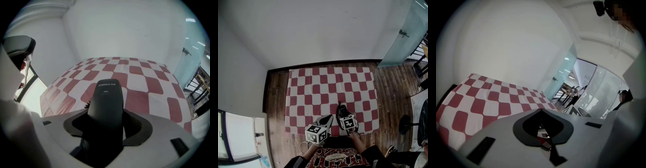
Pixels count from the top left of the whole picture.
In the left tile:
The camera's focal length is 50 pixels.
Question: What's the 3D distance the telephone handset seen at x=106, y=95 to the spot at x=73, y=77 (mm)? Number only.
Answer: 268

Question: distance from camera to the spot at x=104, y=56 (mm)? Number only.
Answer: 940

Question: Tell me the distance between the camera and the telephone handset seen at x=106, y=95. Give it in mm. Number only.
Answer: 98

